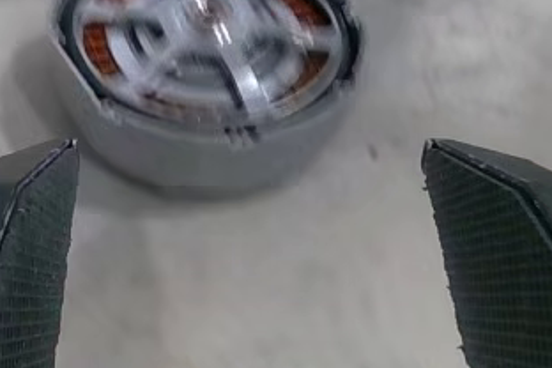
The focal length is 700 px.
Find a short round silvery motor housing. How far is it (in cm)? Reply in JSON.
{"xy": [207, 48], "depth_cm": 19.5}
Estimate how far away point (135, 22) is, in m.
0.20
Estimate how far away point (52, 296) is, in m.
0.09
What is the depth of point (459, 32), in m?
0.26
